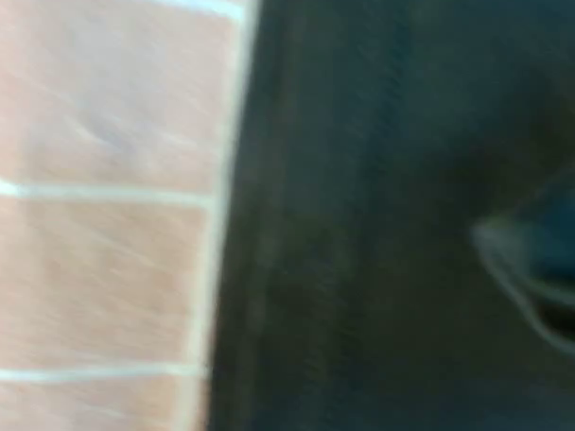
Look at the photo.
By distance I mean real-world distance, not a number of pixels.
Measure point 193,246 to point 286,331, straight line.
1.1in
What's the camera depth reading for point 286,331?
7.6in
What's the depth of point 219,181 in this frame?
7.1in
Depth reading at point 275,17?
6.6in
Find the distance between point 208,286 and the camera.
7.4in
